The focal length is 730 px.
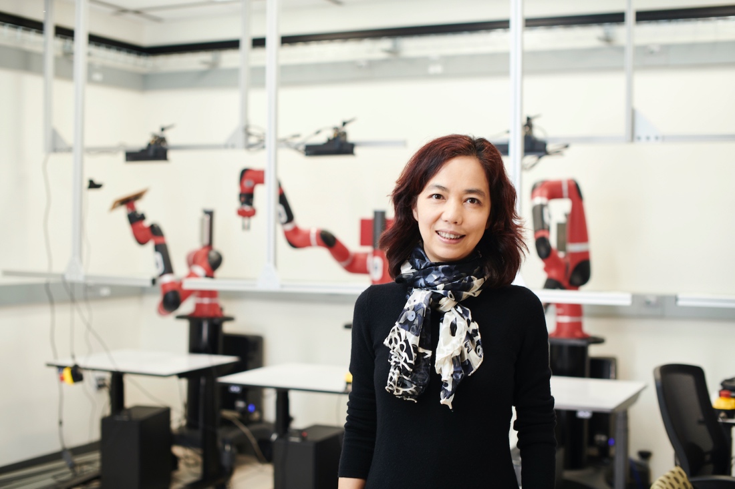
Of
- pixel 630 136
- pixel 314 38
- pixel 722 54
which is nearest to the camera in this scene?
pixel 630 136

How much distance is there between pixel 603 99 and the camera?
4.10 m

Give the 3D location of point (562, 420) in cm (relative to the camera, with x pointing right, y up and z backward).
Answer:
(100, -90, -376)

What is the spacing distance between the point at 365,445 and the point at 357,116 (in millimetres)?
3520

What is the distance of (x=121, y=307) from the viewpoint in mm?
5152

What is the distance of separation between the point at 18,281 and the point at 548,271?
10.1 feet

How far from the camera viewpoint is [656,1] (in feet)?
12.9

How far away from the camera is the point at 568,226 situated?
12.4 ft

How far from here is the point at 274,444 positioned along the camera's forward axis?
345cm

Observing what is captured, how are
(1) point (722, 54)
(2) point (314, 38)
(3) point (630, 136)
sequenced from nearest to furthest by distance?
(3) point (630, 136), (1) point (722, 54), (2) point (314, 38)

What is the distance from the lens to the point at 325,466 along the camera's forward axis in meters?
3.40

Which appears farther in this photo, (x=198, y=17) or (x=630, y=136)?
(x=198, y=17)

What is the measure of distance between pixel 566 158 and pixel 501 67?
662mm

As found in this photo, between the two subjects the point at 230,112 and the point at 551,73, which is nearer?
the point at 551,73

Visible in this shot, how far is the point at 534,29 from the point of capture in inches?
165

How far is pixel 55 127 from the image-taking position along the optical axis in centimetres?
467

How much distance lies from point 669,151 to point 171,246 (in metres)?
3.32

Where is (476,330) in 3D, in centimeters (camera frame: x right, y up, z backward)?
(18, -15, -124)

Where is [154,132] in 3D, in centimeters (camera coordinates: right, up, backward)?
(-153, 81, -527)

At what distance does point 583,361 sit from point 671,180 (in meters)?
1.13

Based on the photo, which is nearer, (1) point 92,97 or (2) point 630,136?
(2) point 630,136

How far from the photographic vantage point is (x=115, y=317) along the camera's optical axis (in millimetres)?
5090

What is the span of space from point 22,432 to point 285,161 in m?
2.30
